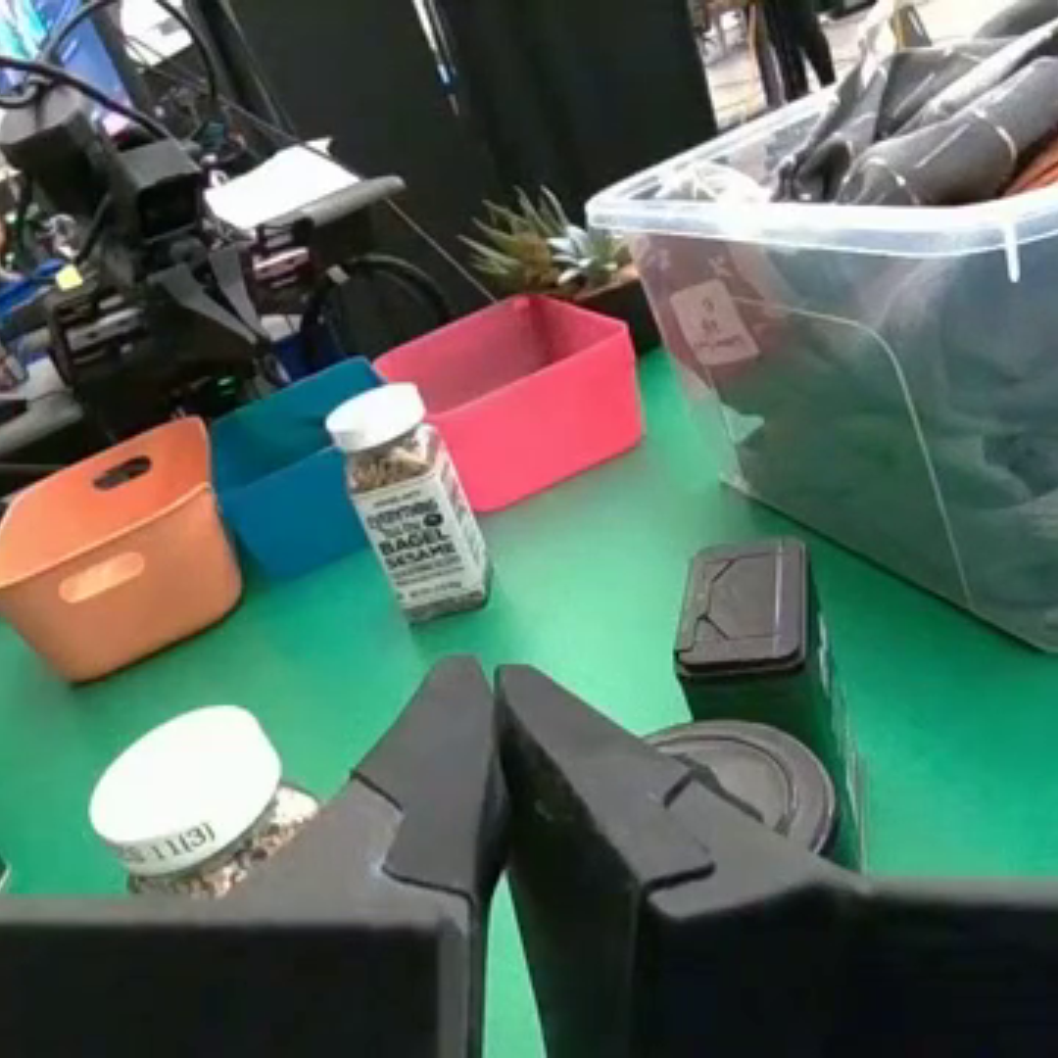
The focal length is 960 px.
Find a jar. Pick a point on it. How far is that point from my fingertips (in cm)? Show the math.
Where the fingertips would meet: at (490, 698), depth ≈ 10.9 cm
Jar: at (195, 809), depth ≈ 21.3 cm
Ahead = object depth − fingertip depth = 21.3 − 10.9 = 10.4 cm
Right of the fingertips ≈ -5.6 cm
Down from the fingertips ≈ 4.3 cm
Total distance = √(ahead² + right² + down²) = √(10.4² + (-5.6)² + 4.3²) = 12.6 cm
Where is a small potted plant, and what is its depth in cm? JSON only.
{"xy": [542, 254], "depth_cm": 65.6}
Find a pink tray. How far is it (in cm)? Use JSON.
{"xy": [515, 351], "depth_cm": 69.8}
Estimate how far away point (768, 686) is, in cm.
22.5
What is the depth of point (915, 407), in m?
0.292
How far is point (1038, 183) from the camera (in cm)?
29.1
